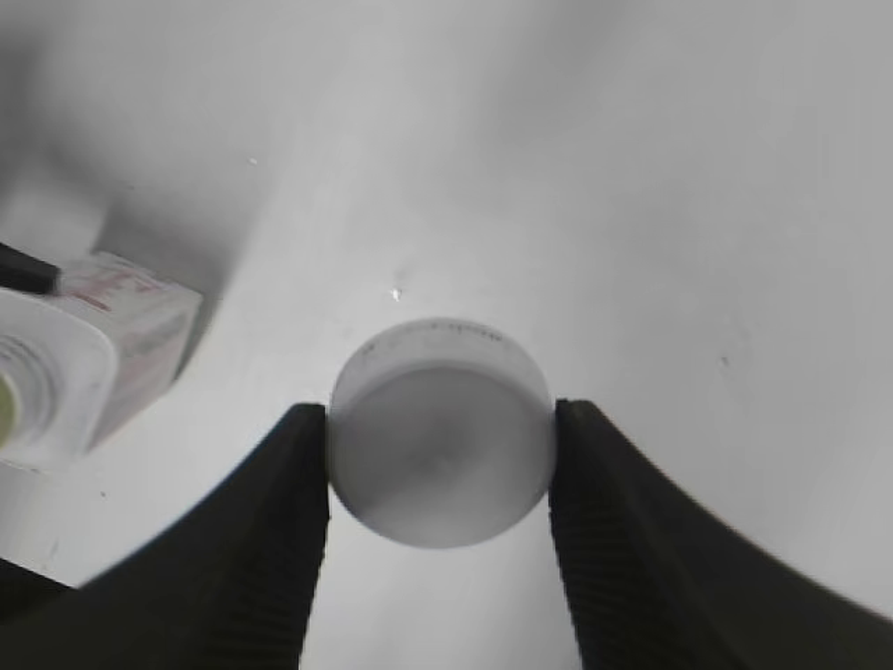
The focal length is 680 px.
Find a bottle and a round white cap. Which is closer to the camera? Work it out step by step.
Bottle: at (70, 369), depth ~ 21.6 cm
Round white cap: at (440, 434), depth ~ 10.8 cm
Comparison: 10.8 < 21.6
Answer: round white cap
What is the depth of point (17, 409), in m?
0.194
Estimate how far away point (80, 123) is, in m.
0.306
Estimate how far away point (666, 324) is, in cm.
32.2
